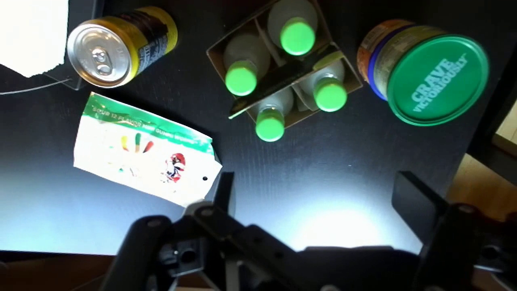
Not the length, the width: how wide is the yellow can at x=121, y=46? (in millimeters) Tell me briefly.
About 59 mm across.

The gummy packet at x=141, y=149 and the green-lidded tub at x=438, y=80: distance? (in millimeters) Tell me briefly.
Roughly 392 mm in a straight line.

